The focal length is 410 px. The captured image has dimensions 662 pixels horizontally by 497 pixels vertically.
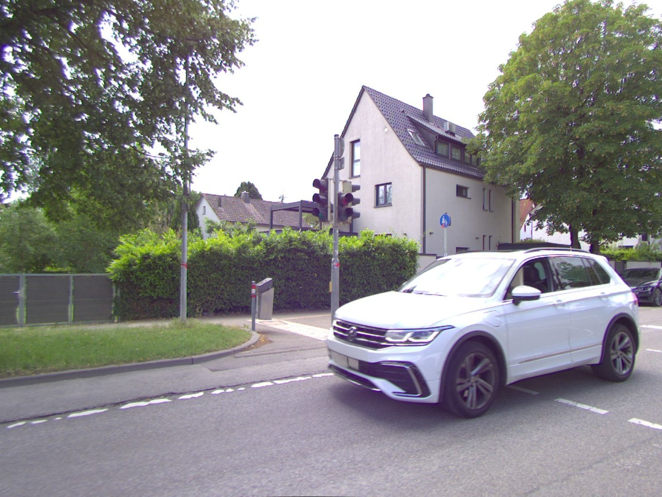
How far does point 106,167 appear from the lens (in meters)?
7.59

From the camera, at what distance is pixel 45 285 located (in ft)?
39.5

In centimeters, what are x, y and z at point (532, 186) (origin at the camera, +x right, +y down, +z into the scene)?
(1068, -318, 2219)

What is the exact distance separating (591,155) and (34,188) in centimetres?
2426

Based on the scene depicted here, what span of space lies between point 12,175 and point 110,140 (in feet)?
9.85

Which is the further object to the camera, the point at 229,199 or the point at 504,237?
the point at 229,199

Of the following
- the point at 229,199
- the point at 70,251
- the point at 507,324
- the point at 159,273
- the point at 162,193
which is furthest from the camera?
the point at 229,199

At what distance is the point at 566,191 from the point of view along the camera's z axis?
66.1 ft

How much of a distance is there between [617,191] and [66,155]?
21.8m

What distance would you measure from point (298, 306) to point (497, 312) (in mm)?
10148

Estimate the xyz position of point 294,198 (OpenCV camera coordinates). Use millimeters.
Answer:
(-1988, -2559, 21727)

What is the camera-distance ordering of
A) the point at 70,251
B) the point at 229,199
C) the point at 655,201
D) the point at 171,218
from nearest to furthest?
1. the point at 655,201
2. the point at 70,251
3. the point at 171,218
4. the point at 229,199

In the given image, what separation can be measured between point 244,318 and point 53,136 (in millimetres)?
5782

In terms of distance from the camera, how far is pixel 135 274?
1296cm

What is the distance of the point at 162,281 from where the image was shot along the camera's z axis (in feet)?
43.0

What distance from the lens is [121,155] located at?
838 centimetres

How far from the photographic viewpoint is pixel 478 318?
430 cm

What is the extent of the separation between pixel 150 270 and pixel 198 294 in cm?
169

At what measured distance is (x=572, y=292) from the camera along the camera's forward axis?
15.6 ft

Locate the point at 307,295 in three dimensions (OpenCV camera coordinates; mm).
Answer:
(-839, 1583, 14254)

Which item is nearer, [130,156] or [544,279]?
[544,279]

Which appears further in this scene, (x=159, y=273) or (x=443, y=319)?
(x=159, y=273)

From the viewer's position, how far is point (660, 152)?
2082 cm
